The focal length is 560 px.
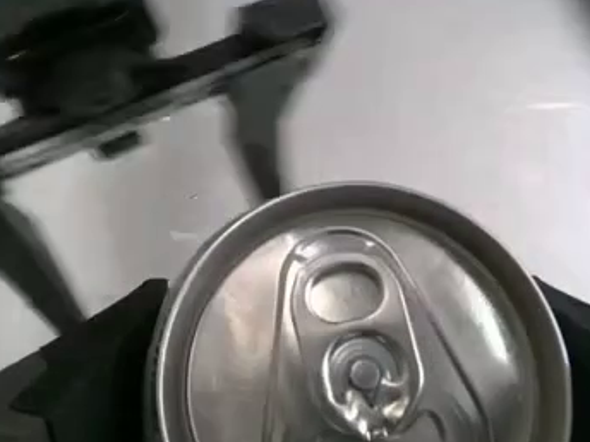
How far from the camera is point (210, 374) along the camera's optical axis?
0.084m

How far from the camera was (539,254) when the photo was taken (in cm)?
34.4

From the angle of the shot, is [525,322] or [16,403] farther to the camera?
[525,322]

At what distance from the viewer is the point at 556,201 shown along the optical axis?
14.30 inches

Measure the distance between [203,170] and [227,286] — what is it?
0.285 meters

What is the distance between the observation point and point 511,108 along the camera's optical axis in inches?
15.78

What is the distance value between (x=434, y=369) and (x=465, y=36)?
40.3cm

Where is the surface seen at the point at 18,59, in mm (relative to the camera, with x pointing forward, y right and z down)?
(163, -82, -48)

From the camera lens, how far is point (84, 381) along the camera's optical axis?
2.74 inches

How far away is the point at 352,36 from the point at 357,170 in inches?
4.99

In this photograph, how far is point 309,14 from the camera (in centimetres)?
19.4

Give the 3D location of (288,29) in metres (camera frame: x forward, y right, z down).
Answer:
(0.191, -0.002, -0.066)

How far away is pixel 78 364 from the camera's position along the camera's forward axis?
7.2 centimetres

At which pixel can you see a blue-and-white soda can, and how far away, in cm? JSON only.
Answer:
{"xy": [362, 346], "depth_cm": 8.6}

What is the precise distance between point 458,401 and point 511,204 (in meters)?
0.301

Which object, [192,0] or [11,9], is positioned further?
[192,0]

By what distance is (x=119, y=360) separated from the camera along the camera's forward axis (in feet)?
0.261
